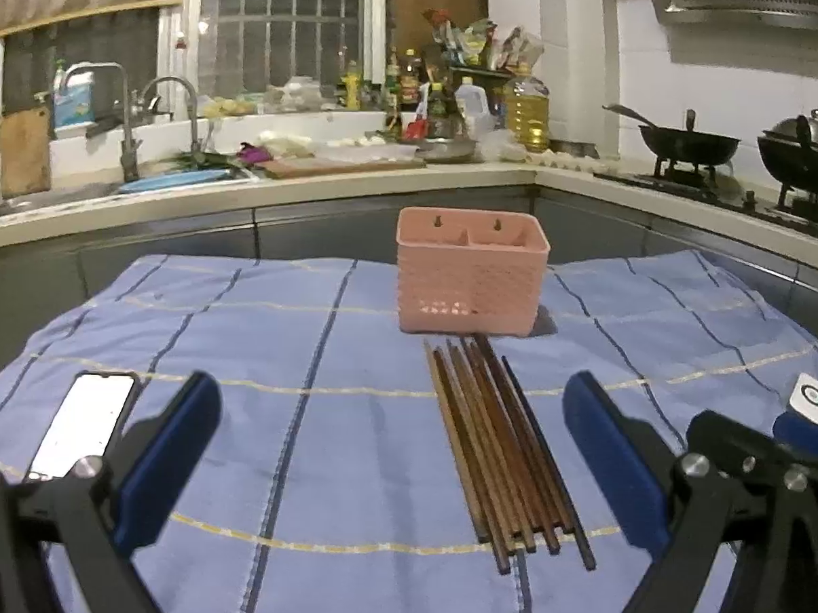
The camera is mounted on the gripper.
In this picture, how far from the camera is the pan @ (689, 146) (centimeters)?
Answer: approx. 81.3cm
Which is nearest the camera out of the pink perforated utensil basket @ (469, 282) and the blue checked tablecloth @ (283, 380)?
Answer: the blue checked tablecloth
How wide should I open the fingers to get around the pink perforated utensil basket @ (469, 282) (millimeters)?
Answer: approx. 155mm
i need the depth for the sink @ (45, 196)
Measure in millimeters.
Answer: approx. 892mm
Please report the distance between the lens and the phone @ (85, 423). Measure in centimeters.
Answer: approx. 27.1cm
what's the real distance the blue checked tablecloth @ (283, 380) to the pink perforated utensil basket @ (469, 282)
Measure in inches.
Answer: approx. 8.4in
